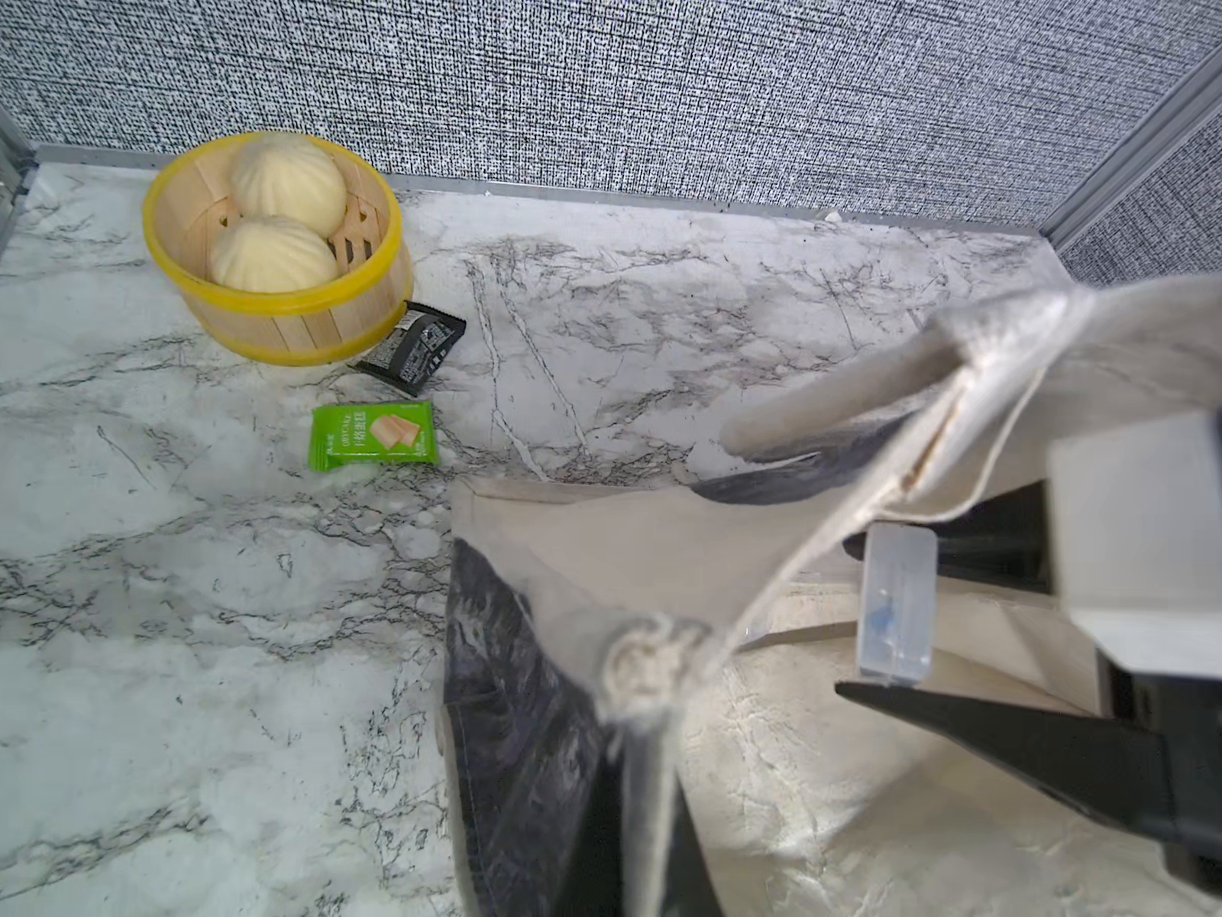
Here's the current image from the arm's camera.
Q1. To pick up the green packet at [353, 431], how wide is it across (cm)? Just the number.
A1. 4.1

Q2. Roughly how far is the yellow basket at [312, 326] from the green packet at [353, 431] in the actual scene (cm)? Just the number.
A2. 7.5

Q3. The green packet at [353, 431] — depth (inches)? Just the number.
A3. 14.1

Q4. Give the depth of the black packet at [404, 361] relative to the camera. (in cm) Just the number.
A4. 38.3

